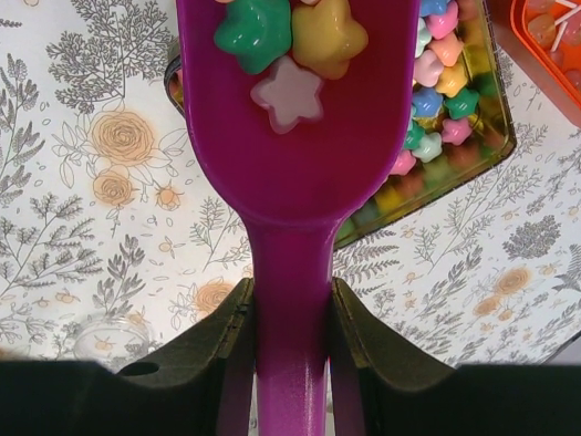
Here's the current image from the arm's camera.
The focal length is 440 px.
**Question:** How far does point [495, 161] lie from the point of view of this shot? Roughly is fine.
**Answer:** 0.30 m.

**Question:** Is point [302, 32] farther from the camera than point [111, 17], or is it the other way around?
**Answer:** Point [111, 17].

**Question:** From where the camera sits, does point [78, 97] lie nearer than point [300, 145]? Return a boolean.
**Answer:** False

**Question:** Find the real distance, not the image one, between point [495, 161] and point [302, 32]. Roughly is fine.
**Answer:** 0.23 m.

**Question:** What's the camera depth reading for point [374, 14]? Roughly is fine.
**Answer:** 0.10 m.

